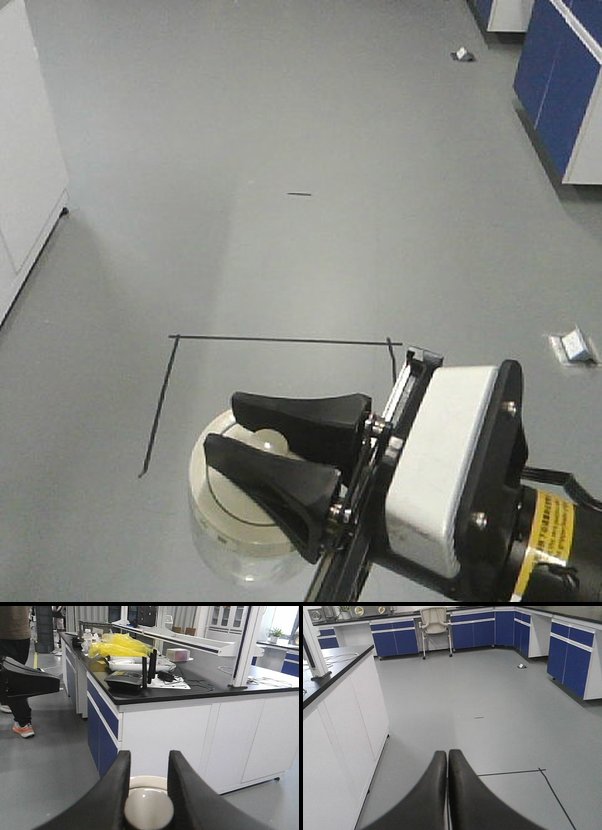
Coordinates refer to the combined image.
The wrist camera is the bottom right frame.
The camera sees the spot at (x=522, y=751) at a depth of 1.659 m.
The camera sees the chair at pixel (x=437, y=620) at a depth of 3.994 m.
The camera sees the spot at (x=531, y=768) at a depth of 1.495 m.
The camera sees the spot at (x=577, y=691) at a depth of 2.181 m.
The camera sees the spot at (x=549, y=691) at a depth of 2.510 m.
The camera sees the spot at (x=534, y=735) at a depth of 1.821 m.
